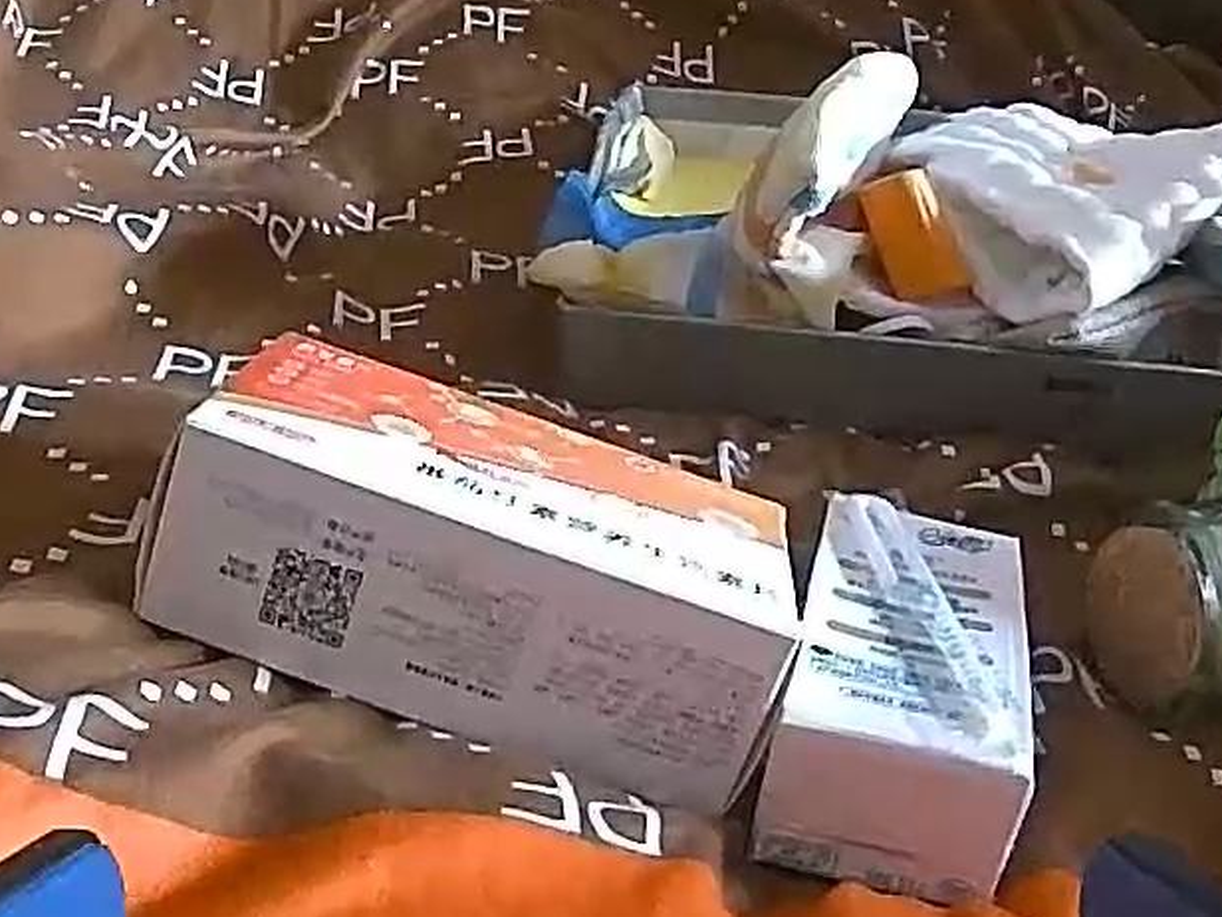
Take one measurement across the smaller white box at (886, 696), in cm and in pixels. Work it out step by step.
Physical span ≈ 5.1 cm
Edge pixels: (793, 673), (1031, 732)
Span in the image = √((1031 - 793)² + (732 - 673)²) = 245 px
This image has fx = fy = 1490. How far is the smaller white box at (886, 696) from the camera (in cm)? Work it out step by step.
Distance from the camera = focal length × physical span / span in the image = 1490 × 5.1 / 245 = 31.0 cm
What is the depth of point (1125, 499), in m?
0.429
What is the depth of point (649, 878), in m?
0.256
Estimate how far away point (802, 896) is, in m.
0.290
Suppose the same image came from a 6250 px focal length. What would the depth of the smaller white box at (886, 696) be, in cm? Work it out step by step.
Distance from the camera = focal length × physical span / span in the image = 6250 × 5.1 / 245 = 130.1 cm
